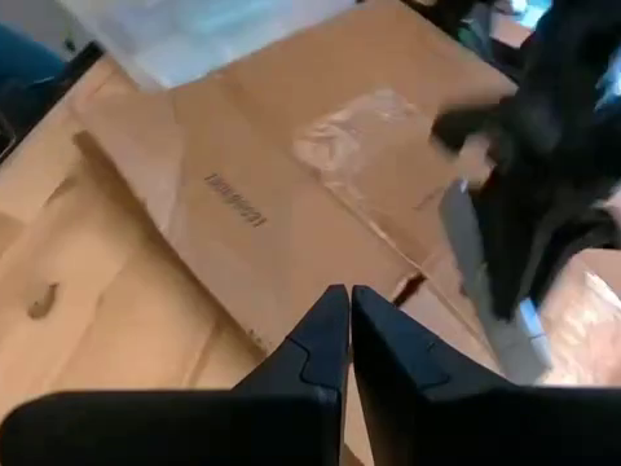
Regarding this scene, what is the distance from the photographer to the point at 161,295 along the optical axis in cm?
34.5

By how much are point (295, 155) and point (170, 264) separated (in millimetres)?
169

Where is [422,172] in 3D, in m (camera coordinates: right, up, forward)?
(0.126, 0.067, 0.468)

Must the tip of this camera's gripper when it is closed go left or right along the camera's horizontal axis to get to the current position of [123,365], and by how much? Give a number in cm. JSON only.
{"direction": "left", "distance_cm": 15.2}

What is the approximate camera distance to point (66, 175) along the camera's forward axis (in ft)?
1.24

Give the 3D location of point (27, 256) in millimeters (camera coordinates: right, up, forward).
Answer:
(-227, -19, 334)

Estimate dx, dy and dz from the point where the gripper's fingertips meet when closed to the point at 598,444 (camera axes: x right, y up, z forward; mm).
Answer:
(13, 0, -74)

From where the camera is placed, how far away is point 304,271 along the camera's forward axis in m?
0.38

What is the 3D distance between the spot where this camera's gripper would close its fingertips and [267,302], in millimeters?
252

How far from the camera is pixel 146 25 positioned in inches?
18.62

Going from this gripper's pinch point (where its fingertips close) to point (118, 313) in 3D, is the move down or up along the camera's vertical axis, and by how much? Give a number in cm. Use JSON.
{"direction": "down", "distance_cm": 4.6}

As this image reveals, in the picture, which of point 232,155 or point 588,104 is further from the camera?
point 232,155

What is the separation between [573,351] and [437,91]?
13.57 inches

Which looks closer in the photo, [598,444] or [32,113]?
[598,444]

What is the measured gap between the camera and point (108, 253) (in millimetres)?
352

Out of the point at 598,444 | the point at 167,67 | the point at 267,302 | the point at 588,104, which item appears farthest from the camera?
the point at 167,67

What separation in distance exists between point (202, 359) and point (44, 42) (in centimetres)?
40.3

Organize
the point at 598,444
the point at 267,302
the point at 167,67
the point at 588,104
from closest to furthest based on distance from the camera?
the point at 598,444
the point at 588,104
the point at 267,302
the point at 167,67

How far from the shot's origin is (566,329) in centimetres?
40.3

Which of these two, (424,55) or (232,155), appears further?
(424,55)

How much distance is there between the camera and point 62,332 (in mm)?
315

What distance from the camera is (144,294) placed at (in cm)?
34.2

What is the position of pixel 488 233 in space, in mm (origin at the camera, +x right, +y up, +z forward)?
(102, 0, 238)

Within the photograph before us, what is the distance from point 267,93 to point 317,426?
18.51 inches

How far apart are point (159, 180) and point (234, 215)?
7.6 centimetres

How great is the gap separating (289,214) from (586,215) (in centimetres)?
24.7

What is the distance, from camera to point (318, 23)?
54.5 centimetres
